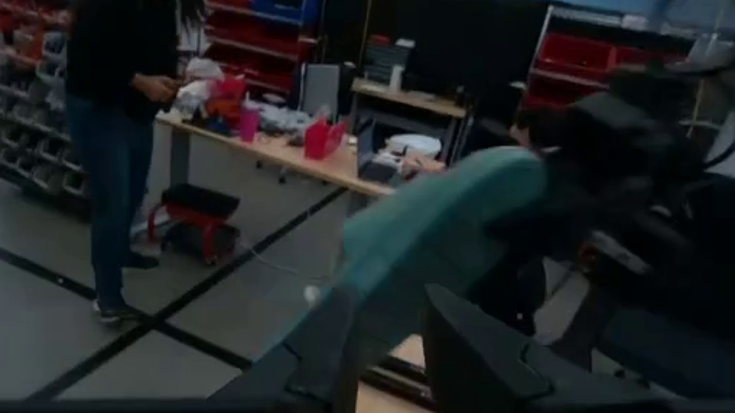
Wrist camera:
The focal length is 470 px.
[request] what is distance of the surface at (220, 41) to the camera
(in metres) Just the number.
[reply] 4.536
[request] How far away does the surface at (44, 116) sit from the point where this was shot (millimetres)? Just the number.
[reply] 2447
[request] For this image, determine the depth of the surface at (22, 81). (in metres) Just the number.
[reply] 2.445
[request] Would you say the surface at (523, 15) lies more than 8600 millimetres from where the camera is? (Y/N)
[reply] N
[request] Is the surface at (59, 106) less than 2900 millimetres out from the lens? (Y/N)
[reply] Y
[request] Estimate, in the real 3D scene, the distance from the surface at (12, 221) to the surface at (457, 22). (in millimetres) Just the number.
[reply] 3645
